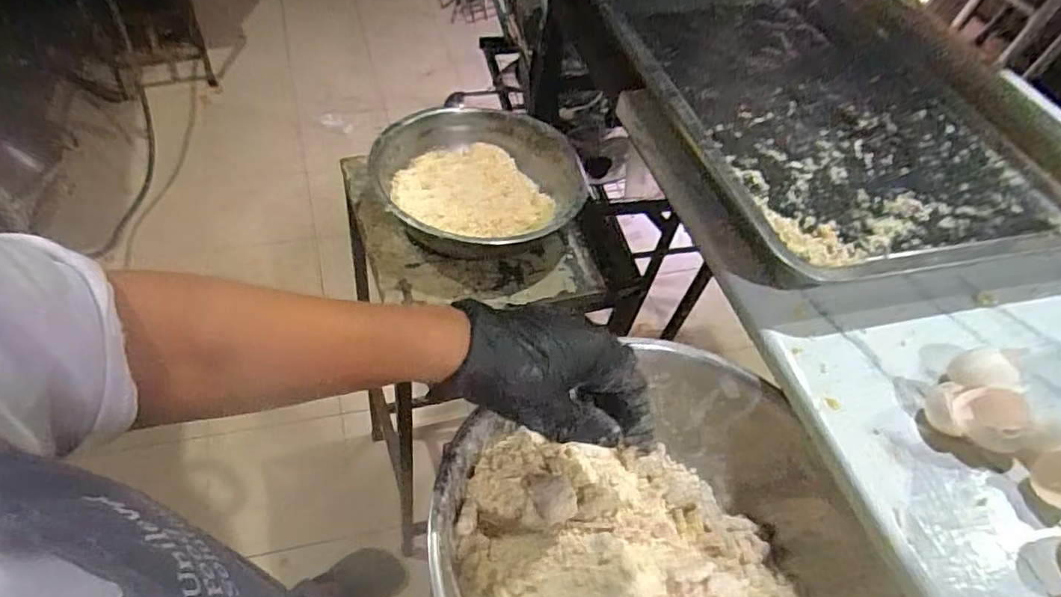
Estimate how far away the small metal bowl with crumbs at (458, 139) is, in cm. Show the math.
Endpoints: (371, 180), (587, 180)
Actual size ≈ 24.5 cm
Size in the image = 587 - 371 = 216 px
Focal length ≈ 590 px
Distance = focal length × actual size / size in the image = 590 × 24.5 / 216 = 66.9 cm
